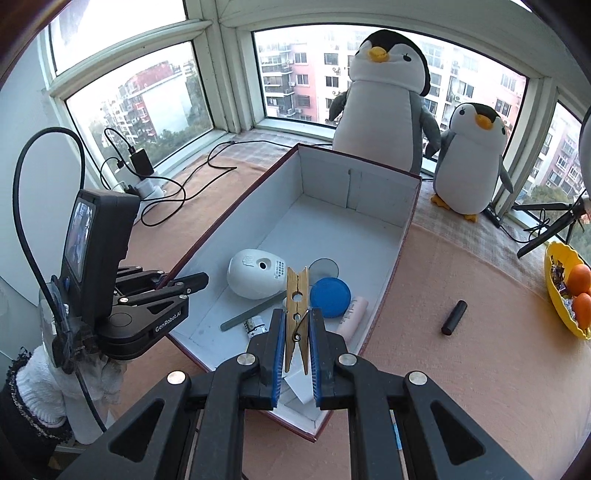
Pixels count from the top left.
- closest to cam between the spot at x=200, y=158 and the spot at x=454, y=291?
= spot at x=454, y=291
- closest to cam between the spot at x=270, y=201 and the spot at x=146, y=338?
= spot at x=146, y=338
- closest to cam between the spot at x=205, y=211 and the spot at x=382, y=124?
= spot at x=382, y=124
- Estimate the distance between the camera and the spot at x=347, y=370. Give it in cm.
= 7.0
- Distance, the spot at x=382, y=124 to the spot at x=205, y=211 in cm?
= 35.2
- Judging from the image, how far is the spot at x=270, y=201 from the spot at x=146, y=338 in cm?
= 24.1
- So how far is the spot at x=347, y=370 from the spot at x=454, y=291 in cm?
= 28.8
